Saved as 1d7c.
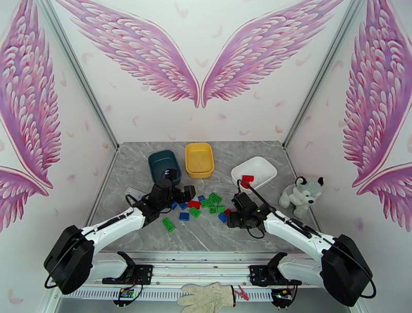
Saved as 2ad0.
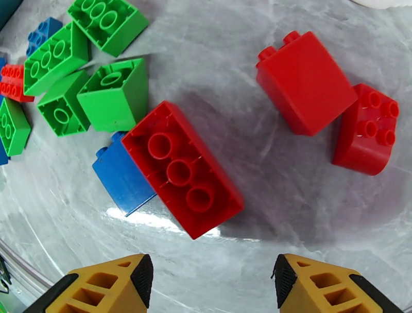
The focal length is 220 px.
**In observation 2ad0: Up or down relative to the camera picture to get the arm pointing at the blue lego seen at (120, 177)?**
Up.

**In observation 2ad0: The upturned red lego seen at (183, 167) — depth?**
About 10.6 centimetres.

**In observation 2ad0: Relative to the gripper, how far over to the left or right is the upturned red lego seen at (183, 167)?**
Something like 1.6 centimetres to the left.

